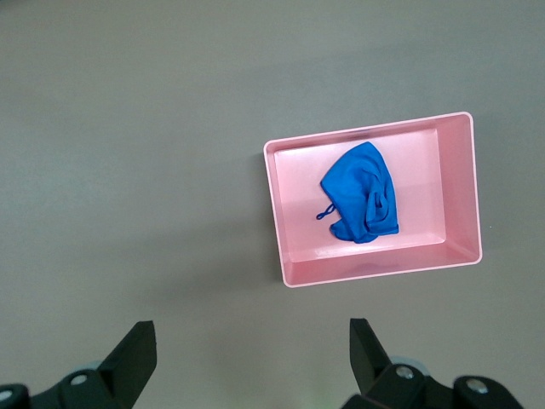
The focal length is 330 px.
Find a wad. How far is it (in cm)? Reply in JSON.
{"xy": [361, 194], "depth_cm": 59.5}
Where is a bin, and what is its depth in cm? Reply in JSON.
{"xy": [375, 273], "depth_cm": 54.9}
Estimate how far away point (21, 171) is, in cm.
64.4
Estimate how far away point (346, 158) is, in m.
0.597
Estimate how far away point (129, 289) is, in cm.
66.4
